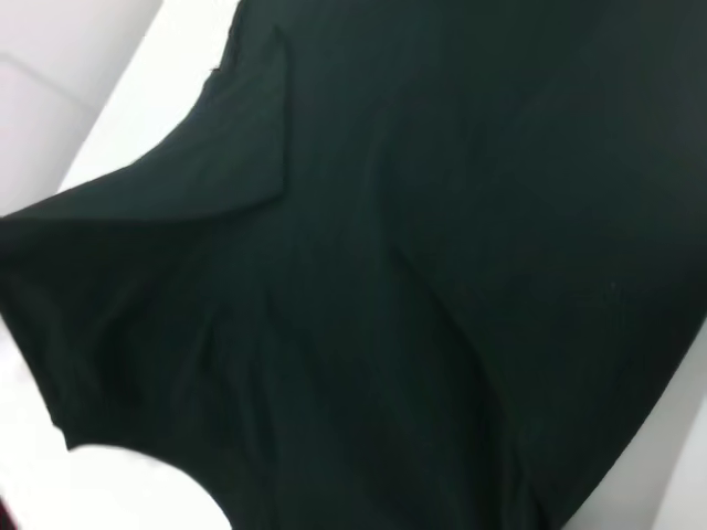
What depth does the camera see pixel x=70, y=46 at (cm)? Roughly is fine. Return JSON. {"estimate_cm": 86}
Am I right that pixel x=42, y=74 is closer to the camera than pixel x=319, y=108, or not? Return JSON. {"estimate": false}
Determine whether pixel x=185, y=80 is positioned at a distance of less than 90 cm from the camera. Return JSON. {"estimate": true}
